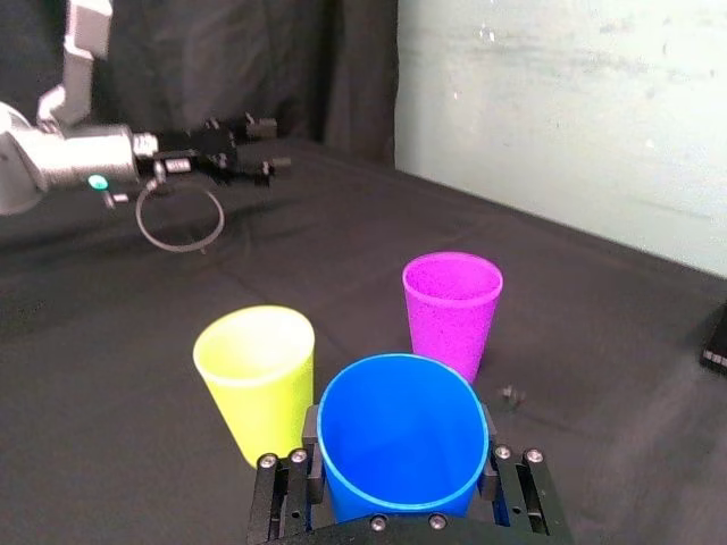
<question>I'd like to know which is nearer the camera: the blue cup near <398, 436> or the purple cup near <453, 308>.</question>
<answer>The blue cup sits closer.</answer>
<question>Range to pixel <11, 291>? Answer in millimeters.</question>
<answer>The camera is 460 mm from pixel <11, 291>.</answer>
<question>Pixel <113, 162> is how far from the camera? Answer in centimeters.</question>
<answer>It's 41.3 cm away.</answer>
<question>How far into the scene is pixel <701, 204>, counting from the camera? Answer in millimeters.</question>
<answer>The camera is 635 mm from pixel <701, 204>.</answer>
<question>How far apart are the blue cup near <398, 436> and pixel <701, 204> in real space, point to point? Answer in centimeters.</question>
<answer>Somewhere around 66.8 cm.</answer>
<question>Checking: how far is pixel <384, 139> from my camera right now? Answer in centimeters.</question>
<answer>95.7 cm from the camera.</answer>
